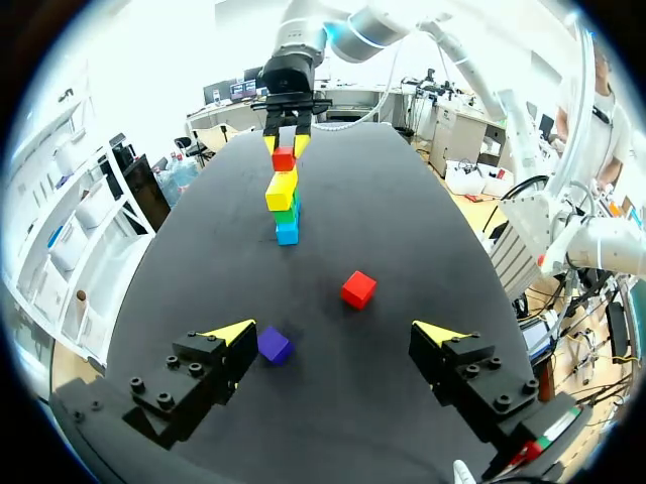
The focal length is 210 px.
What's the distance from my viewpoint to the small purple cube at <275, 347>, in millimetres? The depth of the small purple cube at <275, 347> is 202 mm.
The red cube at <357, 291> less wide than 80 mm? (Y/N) Y
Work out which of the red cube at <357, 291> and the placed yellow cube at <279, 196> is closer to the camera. The nearer to the camera, of the red cube at <357, 291> and the placed yellow cube at <279, 196>, is the red cube.
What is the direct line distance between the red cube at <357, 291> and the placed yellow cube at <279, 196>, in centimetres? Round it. The real-world distance between the red cube at <357, 291> and the placed yellow cube at <279, 196> is approximately 17 cm.
